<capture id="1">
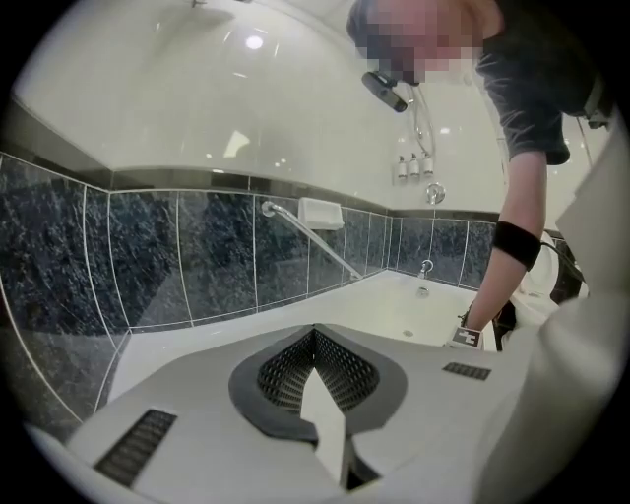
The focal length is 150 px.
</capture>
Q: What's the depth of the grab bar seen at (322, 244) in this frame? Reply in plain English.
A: 55.1cm, roughly.
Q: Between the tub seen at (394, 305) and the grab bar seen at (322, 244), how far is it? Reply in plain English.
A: Approximately 57.1cm.
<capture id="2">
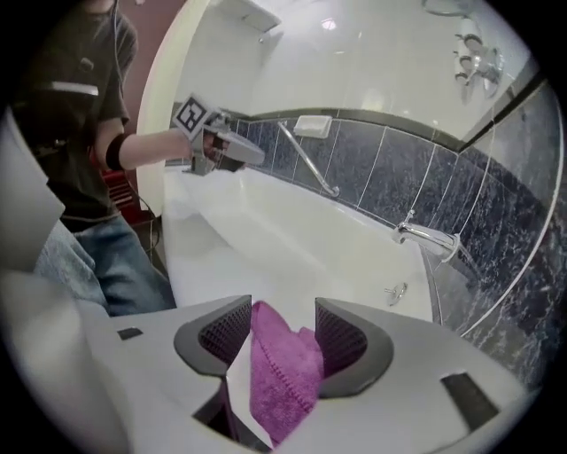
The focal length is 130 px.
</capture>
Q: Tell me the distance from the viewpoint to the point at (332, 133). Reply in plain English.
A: 60.5cm.
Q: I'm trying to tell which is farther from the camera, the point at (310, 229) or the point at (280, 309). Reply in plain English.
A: The point at (310, 229) lies farther out.
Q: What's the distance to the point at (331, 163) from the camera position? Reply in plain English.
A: Roughly 66.3cm from the viewpoint.
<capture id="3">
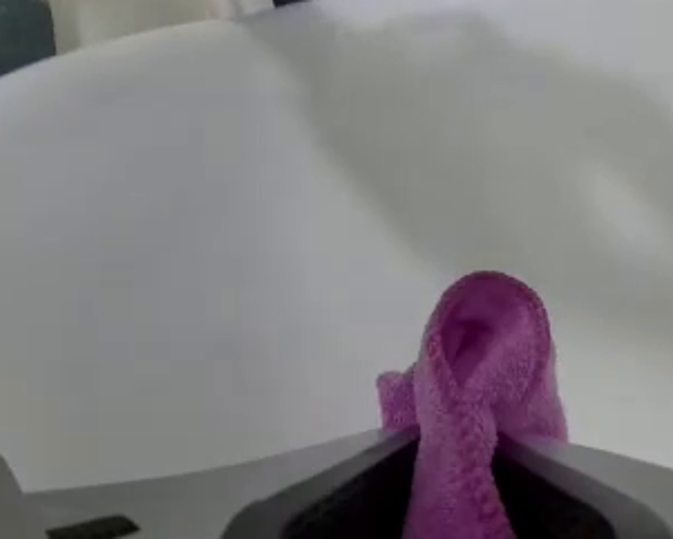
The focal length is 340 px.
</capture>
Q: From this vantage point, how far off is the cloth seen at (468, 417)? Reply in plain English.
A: Estimated at 8.4cm.
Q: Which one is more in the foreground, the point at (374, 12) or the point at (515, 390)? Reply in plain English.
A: That would be the point at (515, 390).
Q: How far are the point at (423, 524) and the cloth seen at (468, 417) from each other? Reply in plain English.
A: Estimated: 3.3cm.
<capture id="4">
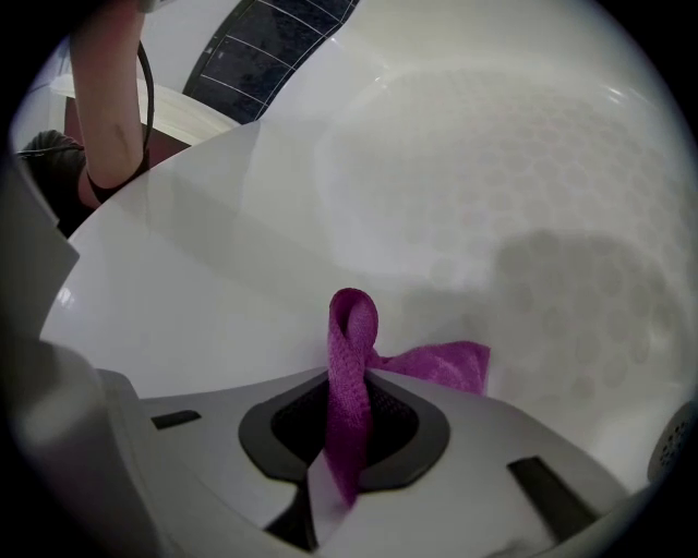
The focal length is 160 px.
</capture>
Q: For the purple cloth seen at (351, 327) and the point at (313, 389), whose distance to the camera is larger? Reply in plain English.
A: The purple cloth seen at (351, 327) lies farther out.
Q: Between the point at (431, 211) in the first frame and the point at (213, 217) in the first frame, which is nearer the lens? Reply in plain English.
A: The point at (213, 217) in the first frame, it seems.
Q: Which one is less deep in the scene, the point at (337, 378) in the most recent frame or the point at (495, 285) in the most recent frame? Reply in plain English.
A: The point at (337, 378) in the most recent frame is closest.
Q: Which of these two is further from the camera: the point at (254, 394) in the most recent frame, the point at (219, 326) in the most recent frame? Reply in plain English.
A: The point at (219, 326) in the most recent frame is the farther one.
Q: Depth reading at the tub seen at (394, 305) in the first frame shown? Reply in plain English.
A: Maybe 73.3cm.
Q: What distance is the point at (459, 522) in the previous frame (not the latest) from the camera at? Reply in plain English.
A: It's 7.2cm away.
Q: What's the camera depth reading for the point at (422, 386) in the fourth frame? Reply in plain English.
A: Depth: 7.1cm.
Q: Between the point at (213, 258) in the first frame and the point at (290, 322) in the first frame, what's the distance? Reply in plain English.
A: That's roughly 35.1cm.
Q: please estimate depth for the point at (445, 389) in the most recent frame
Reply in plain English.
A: The depth is 6.6cm.
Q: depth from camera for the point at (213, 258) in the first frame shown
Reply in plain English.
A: Approximately 40.2cm.
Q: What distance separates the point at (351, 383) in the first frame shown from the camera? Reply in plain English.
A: I'd say 6.3cm.
